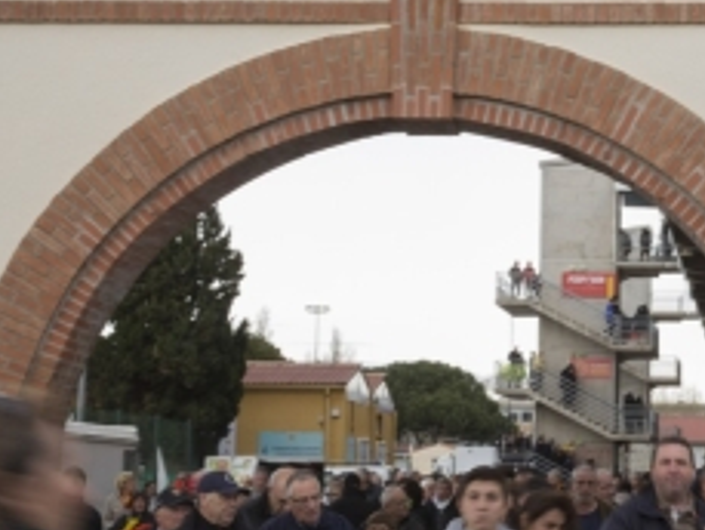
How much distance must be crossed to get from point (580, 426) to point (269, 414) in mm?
13412

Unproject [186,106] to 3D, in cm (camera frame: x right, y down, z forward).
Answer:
(-102, -98, 1184)

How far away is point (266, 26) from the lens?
11.8m

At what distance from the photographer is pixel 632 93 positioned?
37.4ft

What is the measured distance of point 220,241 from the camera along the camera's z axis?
2126 inches

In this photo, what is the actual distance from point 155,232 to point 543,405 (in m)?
46.2

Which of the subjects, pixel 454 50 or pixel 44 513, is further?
pixel 454 50

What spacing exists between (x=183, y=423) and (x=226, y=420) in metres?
7.01

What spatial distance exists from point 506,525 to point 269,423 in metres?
57.5

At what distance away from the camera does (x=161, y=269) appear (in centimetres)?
5230

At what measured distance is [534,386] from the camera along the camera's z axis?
57828 mm

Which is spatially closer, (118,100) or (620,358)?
(118,100)

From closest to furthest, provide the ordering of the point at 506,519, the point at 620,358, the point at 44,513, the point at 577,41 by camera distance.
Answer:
the point at 44,513
the point at 506,519
the point at 577,41
the point at 620,358

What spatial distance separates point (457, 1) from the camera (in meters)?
11.7

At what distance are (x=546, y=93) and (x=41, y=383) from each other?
3574 millimetres

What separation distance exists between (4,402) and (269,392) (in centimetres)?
6314

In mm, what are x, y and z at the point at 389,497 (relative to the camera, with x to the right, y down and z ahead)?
(317, 1997, 16144)

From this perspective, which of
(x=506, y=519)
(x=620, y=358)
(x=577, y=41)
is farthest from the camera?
(x=620, y=358)

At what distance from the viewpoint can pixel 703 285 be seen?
905 inches

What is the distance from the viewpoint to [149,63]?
39.1 feet

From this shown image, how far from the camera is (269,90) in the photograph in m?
11.8

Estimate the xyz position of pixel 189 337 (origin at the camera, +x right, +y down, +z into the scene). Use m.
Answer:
(-4.42, 1.99, 52.17)
